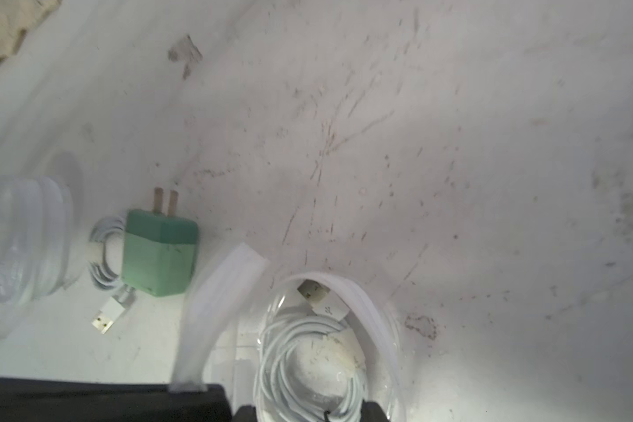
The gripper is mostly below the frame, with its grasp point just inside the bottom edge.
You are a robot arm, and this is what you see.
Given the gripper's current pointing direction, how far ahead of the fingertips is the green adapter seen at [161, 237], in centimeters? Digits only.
9.9
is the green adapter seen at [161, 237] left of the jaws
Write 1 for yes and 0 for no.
1
